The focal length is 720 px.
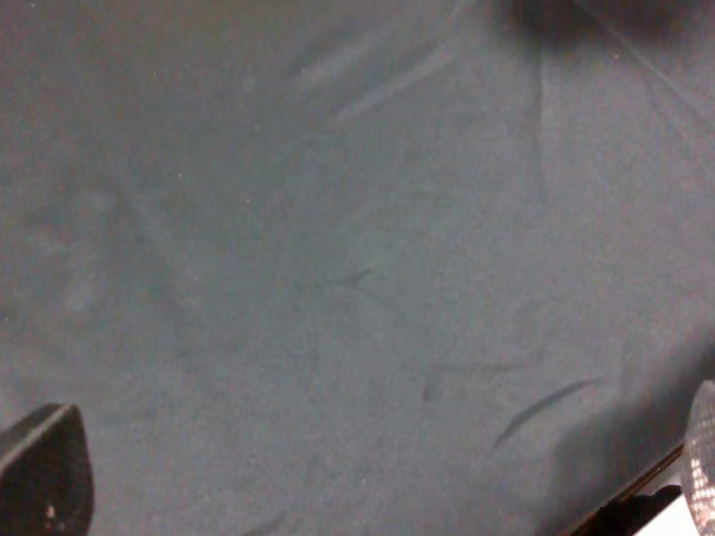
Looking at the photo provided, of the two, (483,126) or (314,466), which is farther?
(483,126)

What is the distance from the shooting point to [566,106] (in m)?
0.423

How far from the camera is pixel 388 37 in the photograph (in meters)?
0.438

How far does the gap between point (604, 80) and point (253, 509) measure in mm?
313

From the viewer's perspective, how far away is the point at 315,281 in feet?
1.202

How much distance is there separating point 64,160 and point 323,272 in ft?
0.501

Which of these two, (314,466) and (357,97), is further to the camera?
(357,97)

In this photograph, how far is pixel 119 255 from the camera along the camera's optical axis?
1.203 feet

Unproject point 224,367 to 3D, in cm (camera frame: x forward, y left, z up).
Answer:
(34.4, 6.4, -4.7)

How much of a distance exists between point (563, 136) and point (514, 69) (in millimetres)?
54

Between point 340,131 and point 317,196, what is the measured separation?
45 millimetres

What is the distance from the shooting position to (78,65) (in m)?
0.417

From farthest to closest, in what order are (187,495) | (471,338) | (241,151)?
(241,151), (471,338), (187,495)

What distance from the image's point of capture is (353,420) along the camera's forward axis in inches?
13.26

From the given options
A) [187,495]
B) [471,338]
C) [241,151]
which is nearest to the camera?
[187,495]

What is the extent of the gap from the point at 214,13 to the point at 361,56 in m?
0.093

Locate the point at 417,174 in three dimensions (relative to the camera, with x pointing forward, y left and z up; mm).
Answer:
(397, -33, 51)

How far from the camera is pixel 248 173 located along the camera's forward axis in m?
0.392

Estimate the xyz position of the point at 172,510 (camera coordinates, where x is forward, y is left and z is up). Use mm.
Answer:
(316, 81, -106)

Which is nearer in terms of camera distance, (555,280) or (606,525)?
(606,525)

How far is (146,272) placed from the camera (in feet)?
1.193

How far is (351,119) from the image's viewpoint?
411 millimetres

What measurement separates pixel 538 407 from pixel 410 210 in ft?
0.398
